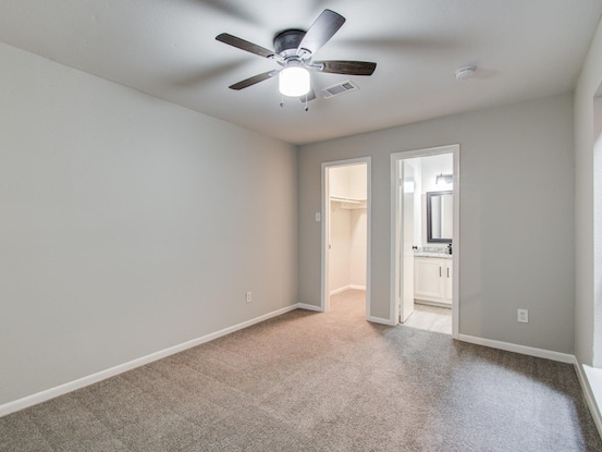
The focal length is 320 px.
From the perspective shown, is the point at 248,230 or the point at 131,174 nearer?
the point at 131,174

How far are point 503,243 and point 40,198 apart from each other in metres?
4.11

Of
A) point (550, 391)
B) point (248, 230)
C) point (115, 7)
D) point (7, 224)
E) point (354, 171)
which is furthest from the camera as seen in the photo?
point (354, 171)

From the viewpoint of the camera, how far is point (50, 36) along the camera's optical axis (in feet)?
6.72

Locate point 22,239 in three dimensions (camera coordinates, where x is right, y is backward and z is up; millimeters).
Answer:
(-1957, -2204, -91)

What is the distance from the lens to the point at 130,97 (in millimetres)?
2836

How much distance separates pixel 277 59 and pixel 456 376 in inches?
112

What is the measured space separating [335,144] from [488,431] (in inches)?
140

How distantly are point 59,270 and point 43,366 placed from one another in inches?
27.3

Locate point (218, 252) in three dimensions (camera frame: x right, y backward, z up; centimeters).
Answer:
(-95, -366, -30)

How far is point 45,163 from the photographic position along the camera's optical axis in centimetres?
232

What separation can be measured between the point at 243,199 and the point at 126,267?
1.60 m

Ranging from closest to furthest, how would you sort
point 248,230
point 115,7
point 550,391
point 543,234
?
point 115,7 → point 550,391 → point 543,234 → point 248,230

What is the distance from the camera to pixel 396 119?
3739mm

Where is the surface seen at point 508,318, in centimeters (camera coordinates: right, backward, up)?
(209, -333, -93)

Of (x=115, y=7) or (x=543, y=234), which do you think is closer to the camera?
(x=115, y=7)

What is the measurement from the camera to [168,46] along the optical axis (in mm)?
2172

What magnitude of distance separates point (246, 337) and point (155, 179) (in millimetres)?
1968

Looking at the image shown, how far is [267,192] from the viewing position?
4374mm

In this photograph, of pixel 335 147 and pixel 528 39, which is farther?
pixel 335 147

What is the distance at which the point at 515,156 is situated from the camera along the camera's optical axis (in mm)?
3288

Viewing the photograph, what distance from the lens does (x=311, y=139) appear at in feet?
15.1

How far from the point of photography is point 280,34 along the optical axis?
205 centimetres
